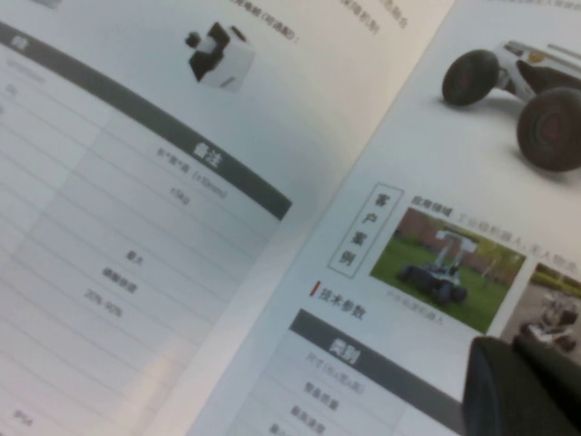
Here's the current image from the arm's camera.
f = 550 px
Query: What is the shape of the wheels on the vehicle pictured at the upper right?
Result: Round, like thick discs
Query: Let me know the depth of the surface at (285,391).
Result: 16.7 centimetres.
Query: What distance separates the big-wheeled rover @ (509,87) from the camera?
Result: 18.3 centimetres.
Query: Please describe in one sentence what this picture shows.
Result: The picture shows a tilted close view of an open printed brochure with Chinese text, tables and photographs of wheeled robots, with part of a dark object at the lower right edge.
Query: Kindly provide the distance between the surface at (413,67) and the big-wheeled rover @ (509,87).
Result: 3.5 centimetres.
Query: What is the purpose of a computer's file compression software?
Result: It reduces the size of files so that they occupy less storage space and can be transferred more quickly.
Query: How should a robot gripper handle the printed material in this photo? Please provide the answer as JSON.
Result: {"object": "open printed brochure", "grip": "pinch gently near an outer edge or along the spine", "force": "light", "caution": "avoid creasing or tearing the pages"}
